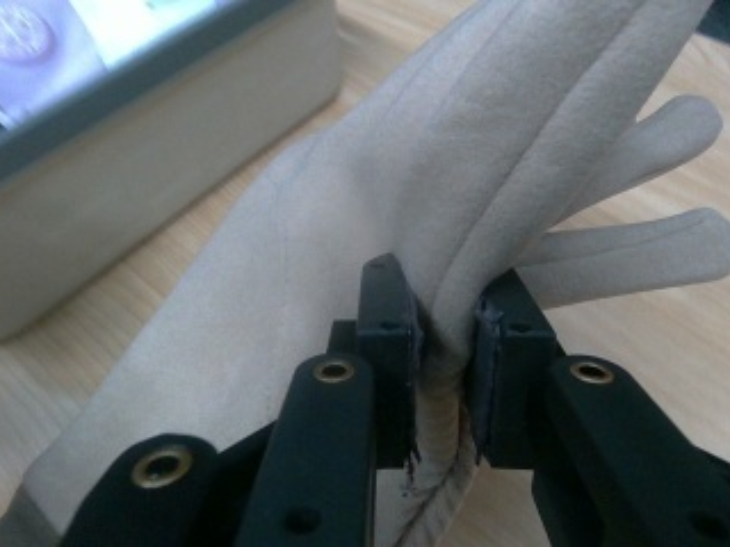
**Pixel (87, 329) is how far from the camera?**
23.2 centimetres.

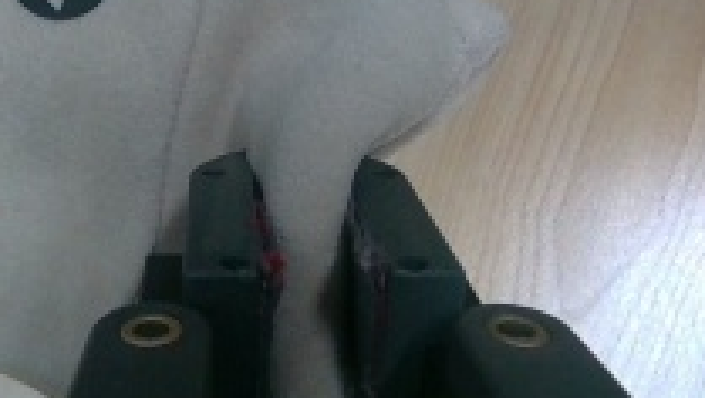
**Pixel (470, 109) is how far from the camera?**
20.1 centimetres.

